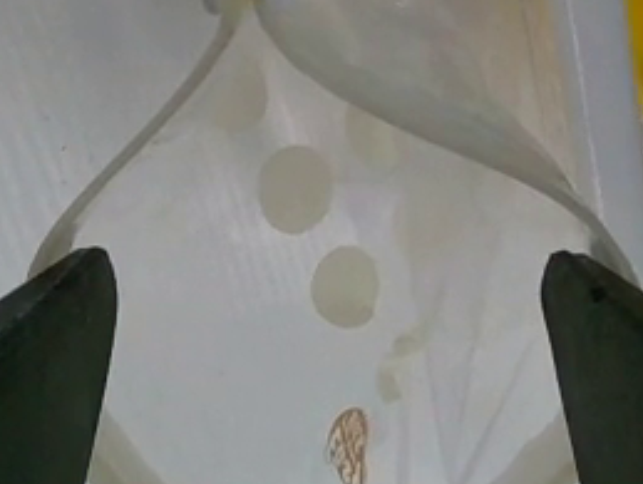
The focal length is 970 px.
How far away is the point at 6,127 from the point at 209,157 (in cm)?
5.2

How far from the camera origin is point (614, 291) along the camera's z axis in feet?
0.405

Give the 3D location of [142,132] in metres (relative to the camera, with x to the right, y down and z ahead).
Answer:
(-0.046, -0.028, 0.249)

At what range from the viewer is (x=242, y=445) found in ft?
1.005

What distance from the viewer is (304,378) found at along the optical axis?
298 mm

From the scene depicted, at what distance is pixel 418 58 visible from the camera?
258mm

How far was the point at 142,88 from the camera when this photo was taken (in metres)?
0.245

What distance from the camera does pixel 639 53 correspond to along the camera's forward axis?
22.3 cm

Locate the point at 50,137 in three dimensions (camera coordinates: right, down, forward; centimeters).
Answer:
(-6.8, -2.7, 24.4)

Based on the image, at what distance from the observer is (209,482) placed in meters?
0.310

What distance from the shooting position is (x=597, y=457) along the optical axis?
0.408 ft

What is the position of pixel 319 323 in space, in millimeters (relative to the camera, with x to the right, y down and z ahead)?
(0, 23, 287)

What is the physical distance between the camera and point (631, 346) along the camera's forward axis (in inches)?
4.29
